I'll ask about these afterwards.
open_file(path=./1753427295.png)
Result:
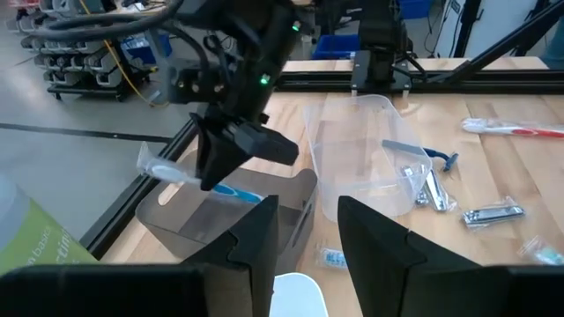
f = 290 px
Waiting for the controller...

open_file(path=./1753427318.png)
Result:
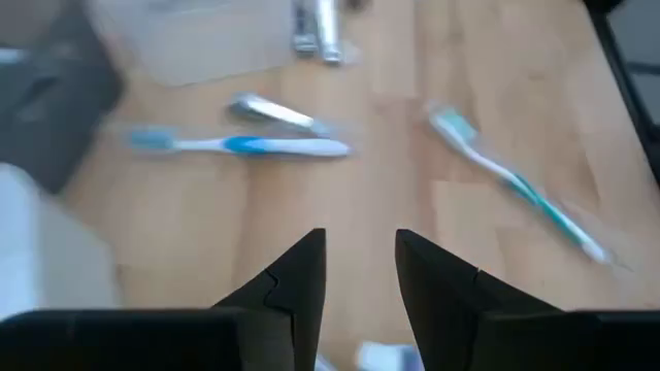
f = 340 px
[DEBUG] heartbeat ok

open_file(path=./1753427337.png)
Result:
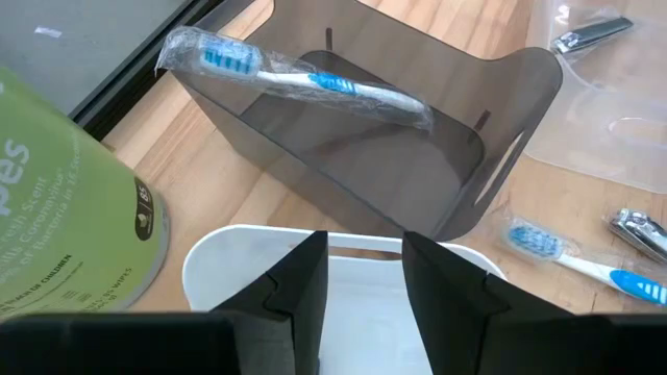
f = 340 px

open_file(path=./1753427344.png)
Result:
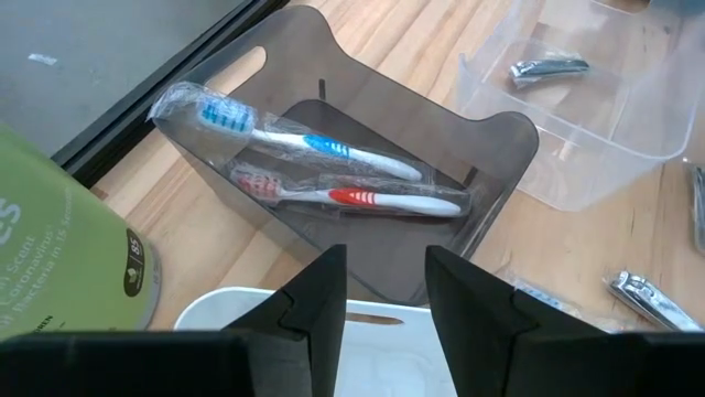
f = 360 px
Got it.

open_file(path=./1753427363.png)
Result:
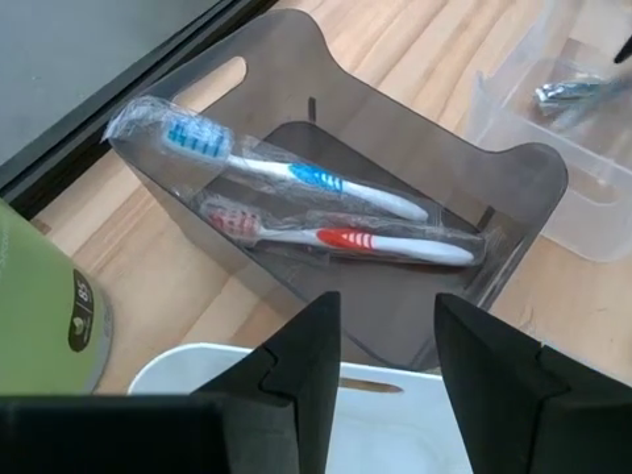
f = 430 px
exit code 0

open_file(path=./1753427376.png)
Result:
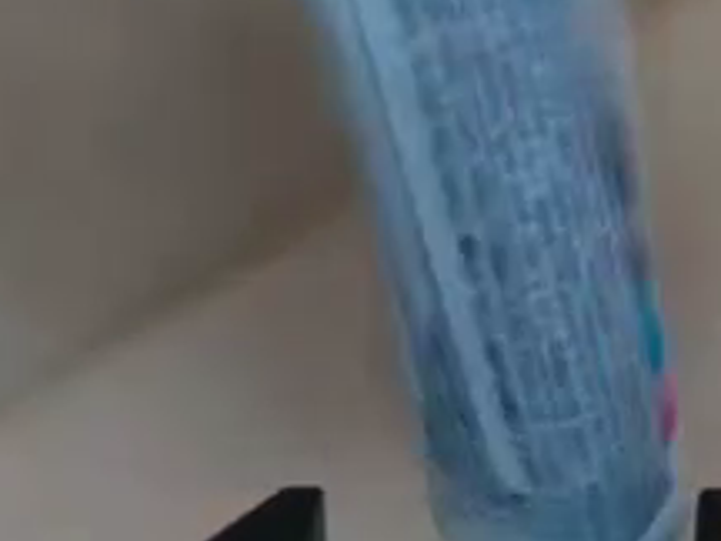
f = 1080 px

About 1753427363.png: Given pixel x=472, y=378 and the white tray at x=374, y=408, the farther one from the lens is the white tray at x=374, y=408.
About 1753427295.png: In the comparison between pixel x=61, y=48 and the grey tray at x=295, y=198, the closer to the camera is the grey tray at x=295, y=198.
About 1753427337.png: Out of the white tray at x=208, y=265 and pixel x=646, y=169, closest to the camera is the white tray at x=208, y=265.
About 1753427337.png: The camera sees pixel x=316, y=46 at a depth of 0.3 m.
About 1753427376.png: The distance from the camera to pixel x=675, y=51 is 0.1 m.
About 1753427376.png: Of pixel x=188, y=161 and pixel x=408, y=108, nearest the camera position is pixel x=408, y=108.
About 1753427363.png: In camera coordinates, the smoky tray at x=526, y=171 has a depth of 0.2 m.
